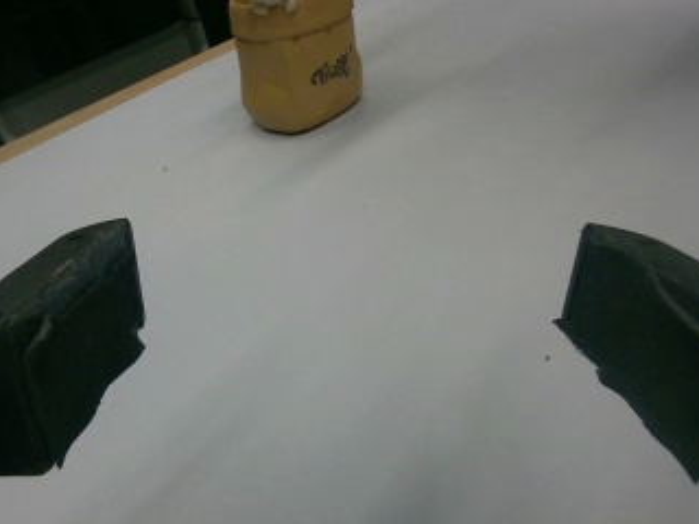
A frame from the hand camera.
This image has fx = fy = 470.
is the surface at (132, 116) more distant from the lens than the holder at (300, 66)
Yes.
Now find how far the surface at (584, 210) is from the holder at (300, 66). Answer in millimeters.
Approx. 176 mm.
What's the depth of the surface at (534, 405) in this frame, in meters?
Approx. 0.152 m.
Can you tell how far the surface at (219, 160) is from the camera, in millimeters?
Approx. 302 mm.
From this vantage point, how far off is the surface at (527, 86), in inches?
Approx. 12.5 in.
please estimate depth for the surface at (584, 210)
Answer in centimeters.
Approx. 21.9 cm.
